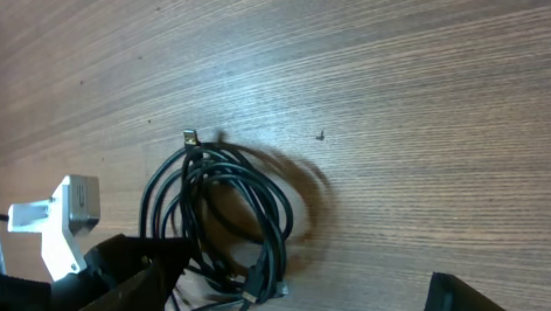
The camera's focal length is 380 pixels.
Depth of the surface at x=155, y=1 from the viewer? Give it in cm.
41.0
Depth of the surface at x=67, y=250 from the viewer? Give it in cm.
27.5
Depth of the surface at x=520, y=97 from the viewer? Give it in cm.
22.6
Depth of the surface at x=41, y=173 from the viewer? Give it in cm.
56.1
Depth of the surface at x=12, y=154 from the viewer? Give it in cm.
60.8
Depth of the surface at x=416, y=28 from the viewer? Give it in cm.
26.0
